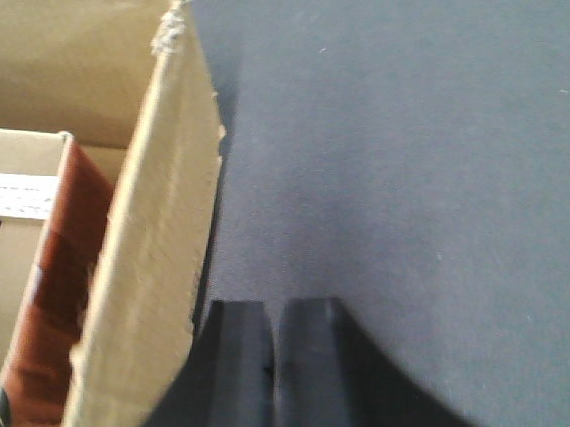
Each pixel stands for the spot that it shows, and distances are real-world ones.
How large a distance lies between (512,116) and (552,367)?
0.684 ft

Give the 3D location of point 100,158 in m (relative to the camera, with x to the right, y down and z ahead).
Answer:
(-0.154, -0.046, 0.414)

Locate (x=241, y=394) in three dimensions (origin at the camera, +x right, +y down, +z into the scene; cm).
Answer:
(-0.7, 2.7, 7.6)

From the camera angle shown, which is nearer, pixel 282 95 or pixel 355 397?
pixel 355 397

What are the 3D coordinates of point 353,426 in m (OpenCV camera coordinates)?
(0.009, 0.028, 0.068)

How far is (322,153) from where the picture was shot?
0.43m

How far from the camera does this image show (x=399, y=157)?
42.8 centimetres

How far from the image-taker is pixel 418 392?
7.6cm

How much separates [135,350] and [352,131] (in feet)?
0.97

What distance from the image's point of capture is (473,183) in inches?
16.31

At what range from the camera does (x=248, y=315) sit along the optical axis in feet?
0.32

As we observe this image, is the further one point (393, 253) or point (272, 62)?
point (272, 62)

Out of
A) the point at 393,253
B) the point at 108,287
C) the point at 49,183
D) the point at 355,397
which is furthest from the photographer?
the point at 393,253

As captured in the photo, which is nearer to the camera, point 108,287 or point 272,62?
point 108,287

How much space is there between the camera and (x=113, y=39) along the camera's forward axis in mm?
297

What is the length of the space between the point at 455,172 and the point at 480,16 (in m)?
0.18

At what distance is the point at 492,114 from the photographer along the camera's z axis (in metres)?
0.44

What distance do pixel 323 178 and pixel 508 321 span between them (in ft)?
0.57

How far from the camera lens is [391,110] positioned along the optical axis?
449 mm

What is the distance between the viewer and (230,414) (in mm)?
72

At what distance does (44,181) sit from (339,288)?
0.719 ft

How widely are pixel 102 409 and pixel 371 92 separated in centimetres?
36.7

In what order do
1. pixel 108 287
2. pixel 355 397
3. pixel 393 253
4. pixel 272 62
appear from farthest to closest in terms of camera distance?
1. pixel 272 62
2. pixel 393 253
3. pixel 108 287
4. pixel 355 397
